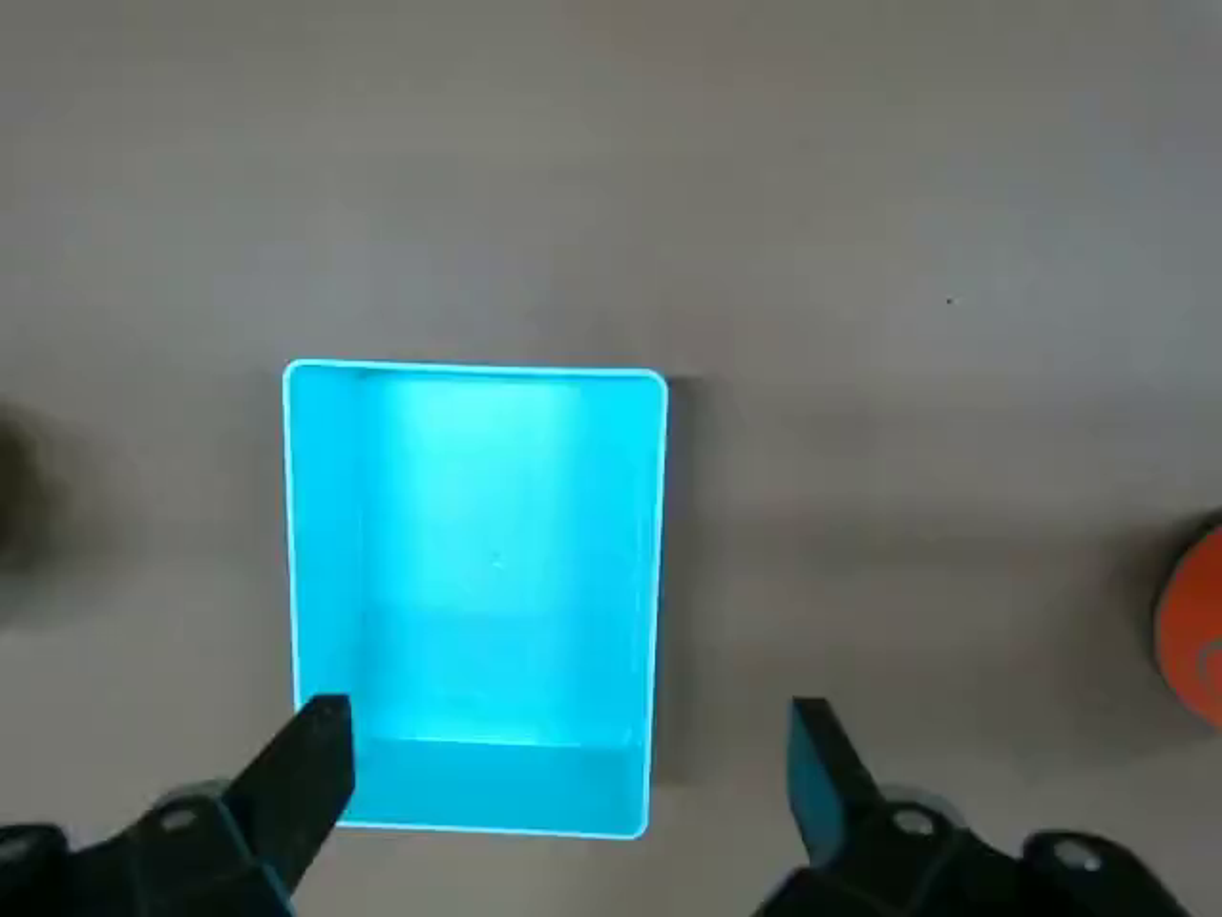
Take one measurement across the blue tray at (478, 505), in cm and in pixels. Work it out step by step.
Physical size ≈ 33.2 cm
Edges: (459, 830), (475, 368)
Apparent size = √((475 - 459)² + (830 - 368)²) = 462 px
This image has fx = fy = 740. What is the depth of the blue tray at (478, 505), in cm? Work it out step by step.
Depth = focal length · physical size / apparent size = 740 · 33.2 / 462 = 53.2 cm
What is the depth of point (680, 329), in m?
0.55
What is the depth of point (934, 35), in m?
0.52
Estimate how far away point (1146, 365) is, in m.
0.55
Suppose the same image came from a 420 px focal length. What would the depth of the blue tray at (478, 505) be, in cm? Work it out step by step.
Depth = focal length · physical size / apparent size = 420 · 33.2 / 462 = 30.2 cm
